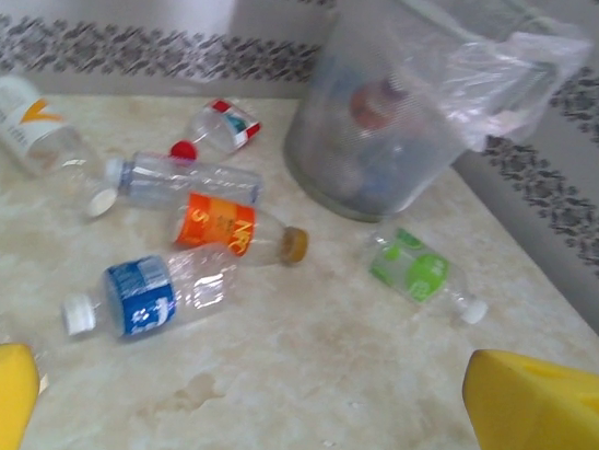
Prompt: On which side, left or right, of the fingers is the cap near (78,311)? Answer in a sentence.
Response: It's left for the cap near (78,311).

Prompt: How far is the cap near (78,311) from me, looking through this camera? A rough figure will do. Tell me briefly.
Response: Approximately 0.35 metres.

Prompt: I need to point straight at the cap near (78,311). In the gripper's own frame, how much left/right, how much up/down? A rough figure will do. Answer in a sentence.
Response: Go 0.14 metres left and 0.16 metres down.

